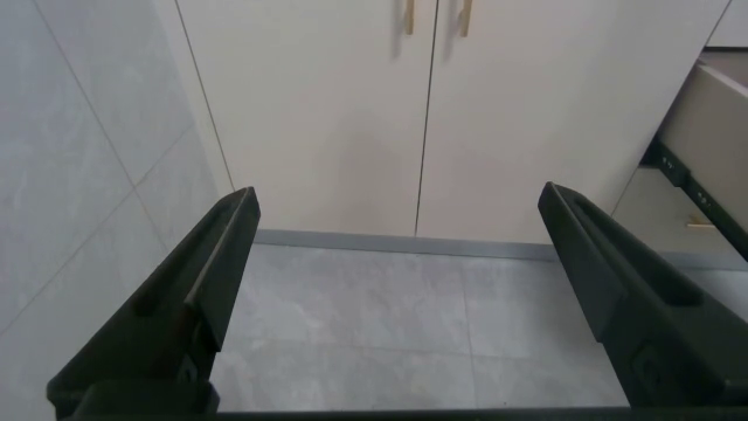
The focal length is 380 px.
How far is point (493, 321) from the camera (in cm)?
86.0
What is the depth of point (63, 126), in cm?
41.8
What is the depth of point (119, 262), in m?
0.519
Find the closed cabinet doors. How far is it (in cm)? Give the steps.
Pixel: (351, 105)
Endpoints: (212, 118), (424, 118)
Size in pixels = 424 − 212 = 212 px
Real size ≈ 39.0 cm
Distance = focal length × real size ÷ size in pixels = 380 × 39.0 ÷ 212 = 69.9 cm
